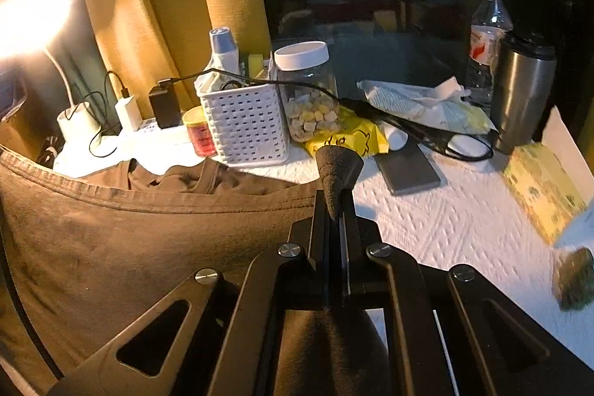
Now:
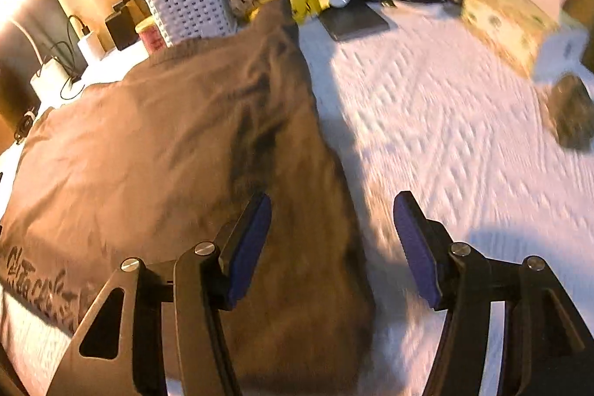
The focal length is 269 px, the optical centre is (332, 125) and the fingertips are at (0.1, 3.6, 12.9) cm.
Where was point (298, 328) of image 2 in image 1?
out of view
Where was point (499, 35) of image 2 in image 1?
[534, 204]
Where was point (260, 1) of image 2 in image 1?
[321, 132]
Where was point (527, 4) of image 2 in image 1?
[563, 177]
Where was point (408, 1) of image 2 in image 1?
[459, 153]
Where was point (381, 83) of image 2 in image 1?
[431, 253]
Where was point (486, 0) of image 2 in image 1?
[531, 170]
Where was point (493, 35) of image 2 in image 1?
[529, 202]
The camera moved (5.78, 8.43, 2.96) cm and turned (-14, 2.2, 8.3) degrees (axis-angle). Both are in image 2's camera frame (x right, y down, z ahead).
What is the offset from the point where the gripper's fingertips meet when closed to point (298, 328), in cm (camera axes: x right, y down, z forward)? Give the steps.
In image 1: out of view, so can't triangulate
Depth ≈ 9.9 cm
Right of the camera ≈ -1.6 cm
Down from the camera ≈ 9.6 cm
Offset = (right, down, depth) - fingertips = (-1.6, 9.6, 9.9) - (0.1, 3.6, 12.9) = (-1.7, 6.0, -3.0) cm
Between the fingers? no
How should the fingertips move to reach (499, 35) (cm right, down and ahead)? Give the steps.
In image 1: (534, 204)
Lens distortion: too large to triangulate
Depth ≈ 21.3 cm
Right of the camera ≈ 16.2 cm
Down from the camera ≈ -8.6 cm
Offset = (right, down, depth) - fingertips = (16.2, -8.6, 21.3) - (0.1, 3.6, 12.9) = (16.1, -12.2, 8.4) cm
Between the fingers? no
